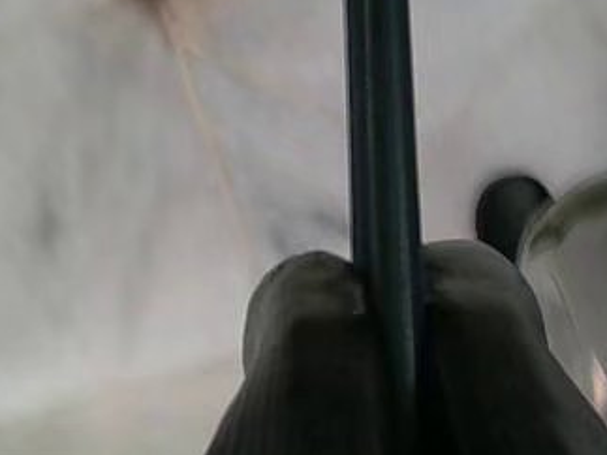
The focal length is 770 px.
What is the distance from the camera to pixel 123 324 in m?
0.683

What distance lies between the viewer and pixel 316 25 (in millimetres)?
625

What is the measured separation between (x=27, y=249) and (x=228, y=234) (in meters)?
0.183

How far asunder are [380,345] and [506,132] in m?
0.574

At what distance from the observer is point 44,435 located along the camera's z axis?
2.325ft

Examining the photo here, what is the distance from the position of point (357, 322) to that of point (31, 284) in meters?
0.666

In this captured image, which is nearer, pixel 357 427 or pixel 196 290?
pixel 357 427

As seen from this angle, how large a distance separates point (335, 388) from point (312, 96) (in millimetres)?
580

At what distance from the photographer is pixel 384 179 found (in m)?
0.080

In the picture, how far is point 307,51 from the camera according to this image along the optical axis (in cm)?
62.9

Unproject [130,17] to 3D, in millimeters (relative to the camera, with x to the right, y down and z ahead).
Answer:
(-145, -177, 646)

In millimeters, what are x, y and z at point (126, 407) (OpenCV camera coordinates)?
(-158, 161, 693)

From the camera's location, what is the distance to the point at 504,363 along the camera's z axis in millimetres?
68

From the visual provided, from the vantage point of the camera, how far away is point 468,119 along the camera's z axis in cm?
61.9

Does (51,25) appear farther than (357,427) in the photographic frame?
Yes

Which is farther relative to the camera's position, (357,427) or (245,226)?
(245,226)

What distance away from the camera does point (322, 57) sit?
2.057 ft
